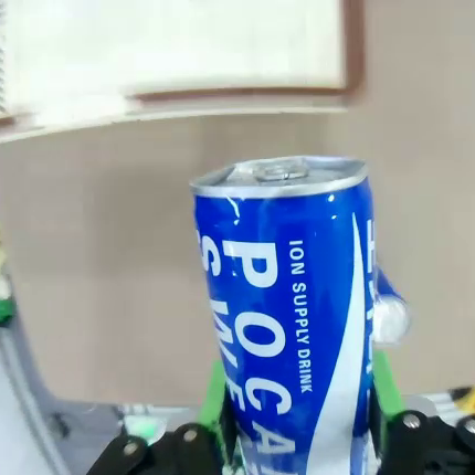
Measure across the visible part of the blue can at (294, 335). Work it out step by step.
Real size: about 4.4 cm
Edges: (219, 342), (372, 328)
Apparent size = sqrt((372 - 219)^2 + (342 - 328)^2) = 154 px
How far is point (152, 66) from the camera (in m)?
0.39
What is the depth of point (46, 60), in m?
0.37
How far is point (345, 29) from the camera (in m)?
0.22
